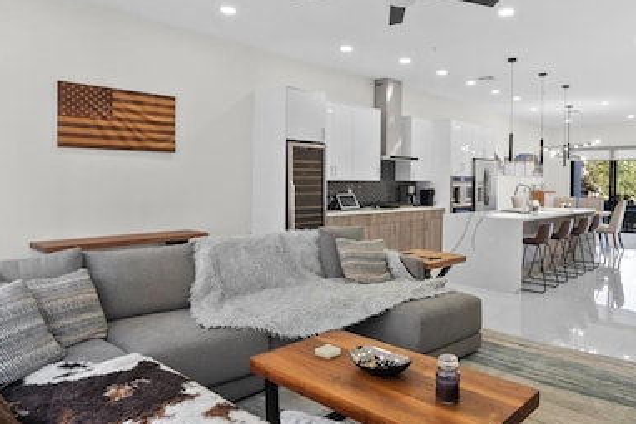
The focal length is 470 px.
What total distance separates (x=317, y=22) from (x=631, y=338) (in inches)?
161

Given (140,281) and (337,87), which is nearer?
(140,281)

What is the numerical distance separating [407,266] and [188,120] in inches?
113

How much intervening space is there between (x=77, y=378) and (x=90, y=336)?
60 centimetres

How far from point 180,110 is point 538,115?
8068mm

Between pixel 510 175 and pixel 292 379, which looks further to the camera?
pixel 510 175

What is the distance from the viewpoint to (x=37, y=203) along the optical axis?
4437 mm

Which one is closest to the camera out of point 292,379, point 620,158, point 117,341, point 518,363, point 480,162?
point 292,379

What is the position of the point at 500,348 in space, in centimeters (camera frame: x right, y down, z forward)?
(144, 107, 360)

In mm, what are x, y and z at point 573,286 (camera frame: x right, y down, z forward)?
(3241, 949, 5646)

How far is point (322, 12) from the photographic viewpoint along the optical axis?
4.39 m

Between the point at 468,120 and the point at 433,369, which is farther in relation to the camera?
the point at 468,120

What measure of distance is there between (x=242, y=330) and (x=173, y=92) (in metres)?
3.16

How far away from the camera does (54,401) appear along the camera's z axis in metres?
1.98

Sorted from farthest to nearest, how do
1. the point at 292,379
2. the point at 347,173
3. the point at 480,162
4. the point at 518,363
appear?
the point at 480,162 > the point at 347,173 > the point at 518,363 > the point at 292,379

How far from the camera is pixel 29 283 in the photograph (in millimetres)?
2733

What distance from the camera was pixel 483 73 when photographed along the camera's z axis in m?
6.47

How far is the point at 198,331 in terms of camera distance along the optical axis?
2.81 meters

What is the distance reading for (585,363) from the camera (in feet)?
10.6

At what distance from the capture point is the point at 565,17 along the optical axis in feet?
13.4

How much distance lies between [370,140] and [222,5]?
3089 mm

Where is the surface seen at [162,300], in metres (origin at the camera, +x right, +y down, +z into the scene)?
(-0.96, 0.55, 3.22)

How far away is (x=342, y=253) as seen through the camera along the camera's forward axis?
4015 mm
